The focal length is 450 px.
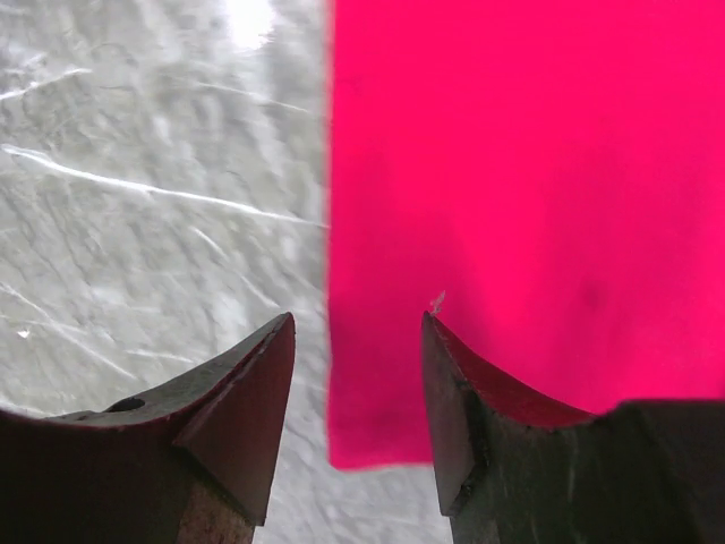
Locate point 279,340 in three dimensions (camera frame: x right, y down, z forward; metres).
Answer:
(-0.026, 0.020, 0.125)

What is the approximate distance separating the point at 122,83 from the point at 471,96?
0.399ft

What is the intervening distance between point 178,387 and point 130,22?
13.1cm

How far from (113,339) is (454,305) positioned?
15.1cm

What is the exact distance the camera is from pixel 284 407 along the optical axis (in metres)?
0.133

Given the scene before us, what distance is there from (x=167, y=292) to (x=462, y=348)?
0.434 feet

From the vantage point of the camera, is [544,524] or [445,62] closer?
[544,524]

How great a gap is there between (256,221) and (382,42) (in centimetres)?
7.8

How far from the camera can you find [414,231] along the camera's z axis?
16.1 cm

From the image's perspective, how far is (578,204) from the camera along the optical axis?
0.152 m

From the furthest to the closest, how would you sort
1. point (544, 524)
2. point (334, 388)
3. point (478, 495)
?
point (334, 388) → point (478, 495) → point (544, 524)

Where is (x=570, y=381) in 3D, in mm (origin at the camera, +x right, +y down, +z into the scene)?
(81, 45, 179)

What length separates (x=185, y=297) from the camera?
0.613ft

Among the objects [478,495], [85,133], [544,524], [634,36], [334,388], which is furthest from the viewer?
[334,388]

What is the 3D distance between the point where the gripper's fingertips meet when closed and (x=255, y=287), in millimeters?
55

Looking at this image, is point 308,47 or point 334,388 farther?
point 334,388

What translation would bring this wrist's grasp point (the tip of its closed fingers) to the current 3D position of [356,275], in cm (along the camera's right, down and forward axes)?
(-0.1, -1.6, 2.5)

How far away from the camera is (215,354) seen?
19.7cm

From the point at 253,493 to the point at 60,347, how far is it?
0.155 metres

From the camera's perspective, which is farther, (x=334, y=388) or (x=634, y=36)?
(x=334, y=388)

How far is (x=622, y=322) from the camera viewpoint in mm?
168

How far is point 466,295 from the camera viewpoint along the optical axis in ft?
0.552

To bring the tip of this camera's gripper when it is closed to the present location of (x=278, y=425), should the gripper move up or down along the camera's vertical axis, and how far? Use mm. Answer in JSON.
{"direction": "down", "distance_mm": 25}

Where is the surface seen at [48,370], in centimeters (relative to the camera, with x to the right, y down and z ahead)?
(-15.2, 4.7, 20.8)

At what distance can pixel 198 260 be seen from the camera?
0.590 feet

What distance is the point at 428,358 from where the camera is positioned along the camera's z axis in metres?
0.129

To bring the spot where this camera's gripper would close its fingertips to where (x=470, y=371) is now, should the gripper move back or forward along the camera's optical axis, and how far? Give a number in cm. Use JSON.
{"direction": "back", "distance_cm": 5.4}
